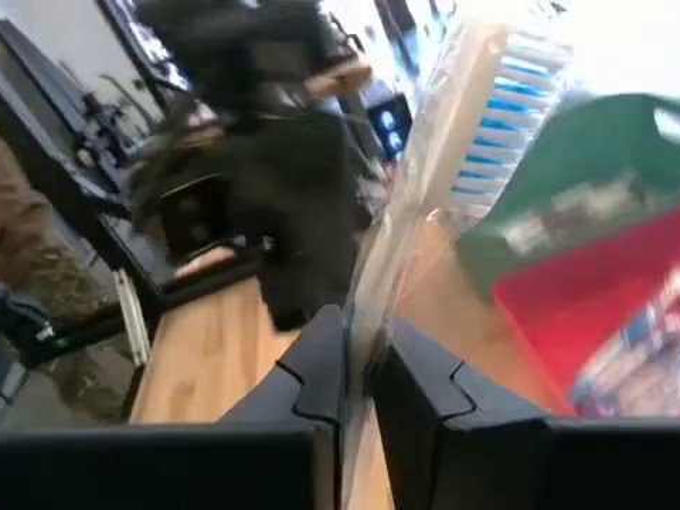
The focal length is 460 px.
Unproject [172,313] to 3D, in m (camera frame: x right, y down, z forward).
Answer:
(-0.285, 0.099, 0.773)

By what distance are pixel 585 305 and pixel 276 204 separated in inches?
15.22

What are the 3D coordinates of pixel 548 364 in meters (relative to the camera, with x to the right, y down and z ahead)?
(0.194, 0.102, 0.438)

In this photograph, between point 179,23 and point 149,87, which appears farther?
point 149,87

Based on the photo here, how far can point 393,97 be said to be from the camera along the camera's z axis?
2.29 m

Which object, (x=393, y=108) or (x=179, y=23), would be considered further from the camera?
(x=393, y=108)

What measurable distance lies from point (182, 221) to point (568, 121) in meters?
0.52

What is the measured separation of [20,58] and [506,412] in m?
3.77

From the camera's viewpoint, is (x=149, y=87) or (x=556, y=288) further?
(x=149, y=87)

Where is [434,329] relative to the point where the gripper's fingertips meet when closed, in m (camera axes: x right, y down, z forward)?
(0.099, 0.066, 0.418)

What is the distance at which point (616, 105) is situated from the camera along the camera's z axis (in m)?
0.55

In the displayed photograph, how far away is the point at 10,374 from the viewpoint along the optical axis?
2501 millimetres

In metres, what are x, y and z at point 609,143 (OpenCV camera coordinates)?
(0.333, -0.137, 0.578)

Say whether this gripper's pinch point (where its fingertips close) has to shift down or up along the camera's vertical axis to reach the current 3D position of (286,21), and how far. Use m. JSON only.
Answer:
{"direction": "up", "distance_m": 0.112}

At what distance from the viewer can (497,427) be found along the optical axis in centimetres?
5.0

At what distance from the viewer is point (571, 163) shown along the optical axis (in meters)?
0.60

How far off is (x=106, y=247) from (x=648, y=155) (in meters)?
0.74

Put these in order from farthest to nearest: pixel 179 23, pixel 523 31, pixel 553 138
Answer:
pixel 553 138, pixel 179 23, pixel 523 31

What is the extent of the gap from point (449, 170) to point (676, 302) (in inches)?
17.52

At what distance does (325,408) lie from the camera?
0.203 ft

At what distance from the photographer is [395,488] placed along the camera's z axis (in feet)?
0.28

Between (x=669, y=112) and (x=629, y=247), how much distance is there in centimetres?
16.8

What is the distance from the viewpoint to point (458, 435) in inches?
2.28

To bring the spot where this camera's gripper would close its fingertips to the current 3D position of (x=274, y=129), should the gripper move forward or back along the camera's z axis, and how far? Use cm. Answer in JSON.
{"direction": "forward", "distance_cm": 8.8}

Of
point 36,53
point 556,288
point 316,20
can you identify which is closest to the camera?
point 316,20

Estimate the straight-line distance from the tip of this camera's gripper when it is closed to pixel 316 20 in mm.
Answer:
140

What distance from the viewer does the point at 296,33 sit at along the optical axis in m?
0.19
